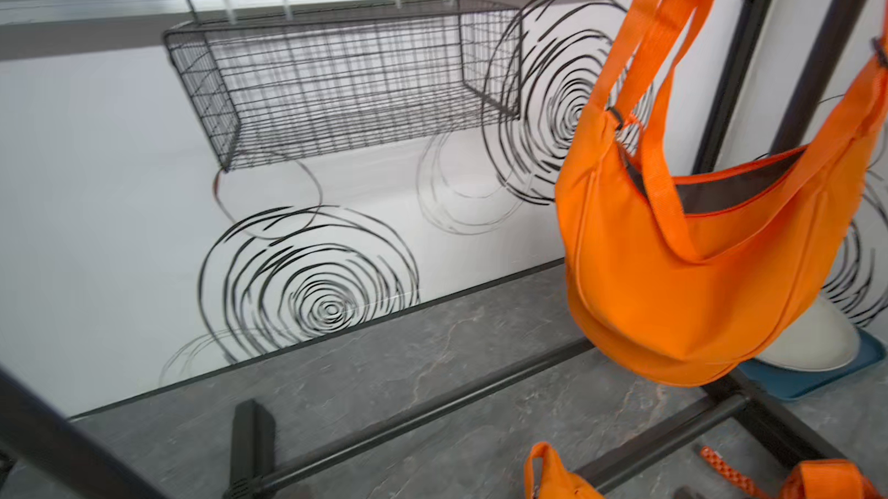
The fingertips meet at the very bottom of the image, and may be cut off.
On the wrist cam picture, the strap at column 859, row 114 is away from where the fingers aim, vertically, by 7.5 cm up.
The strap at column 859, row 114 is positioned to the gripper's right.
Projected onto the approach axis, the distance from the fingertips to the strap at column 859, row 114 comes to 22.0 cm.
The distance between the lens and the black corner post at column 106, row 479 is 21.2 cm.
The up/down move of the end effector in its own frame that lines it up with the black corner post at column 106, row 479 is 9.8 cm down.
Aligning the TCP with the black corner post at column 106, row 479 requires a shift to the left.
